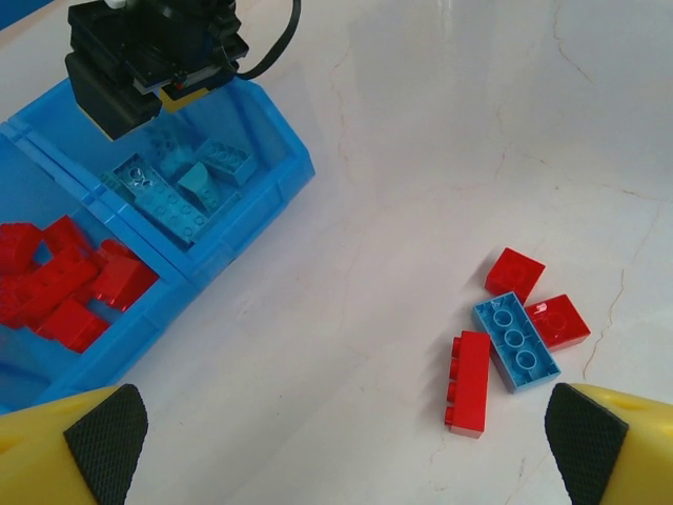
Up or down from the gripper's aim in the wrist cam: how far to the blue plastic tray @ (237, 116)?
1.9 centimetres up
Which one's closer to the fingers, the small red plastic brick @ (557, 320) or the red lego @ (468, 386)?
A: the red lego B: the small red plastic brick
A
how much to nudge the hand left or right for the blue plastic tray @ (237, 116)
A: 9.7 centimetres right B: 9.7 centimetres left
B
